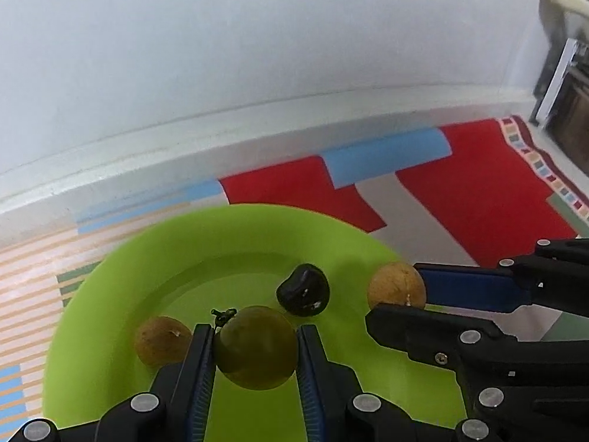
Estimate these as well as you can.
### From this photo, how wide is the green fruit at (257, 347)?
approx. 2.6 cm

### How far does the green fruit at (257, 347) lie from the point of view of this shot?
approx. 10.4 cm

